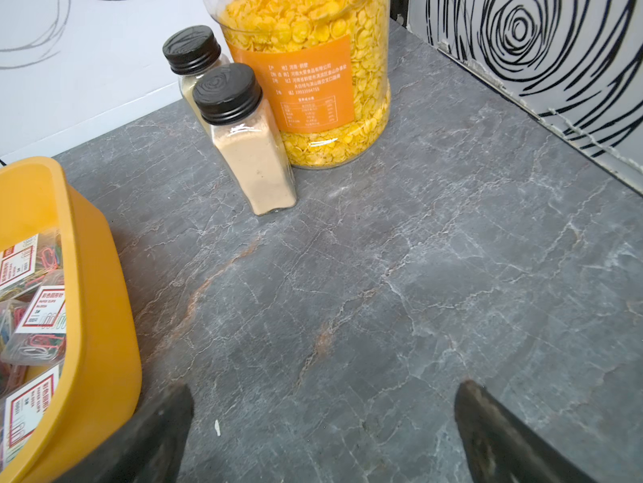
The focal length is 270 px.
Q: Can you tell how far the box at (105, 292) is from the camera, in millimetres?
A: Approximately 189mm.
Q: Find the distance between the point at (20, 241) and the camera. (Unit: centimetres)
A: Approximately 26.2cm.
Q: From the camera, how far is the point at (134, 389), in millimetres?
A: Approximately 181mm.
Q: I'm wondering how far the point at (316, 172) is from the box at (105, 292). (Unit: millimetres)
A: Approximately 191mm.
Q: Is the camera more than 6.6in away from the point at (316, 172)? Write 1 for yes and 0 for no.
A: 1
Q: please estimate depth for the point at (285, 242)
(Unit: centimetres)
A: Approximately 23.4cm.
